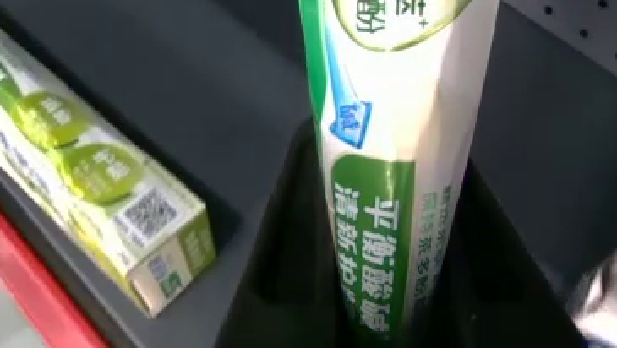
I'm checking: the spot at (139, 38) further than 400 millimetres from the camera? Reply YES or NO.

NO

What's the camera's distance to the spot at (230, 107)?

approx. 295 millimetres

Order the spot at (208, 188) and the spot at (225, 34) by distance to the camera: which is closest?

the spot at (208, 188)

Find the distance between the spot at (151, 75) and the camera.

approx. 304 millimetres

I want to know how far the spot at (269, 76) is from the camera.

approx. 305 millimetres

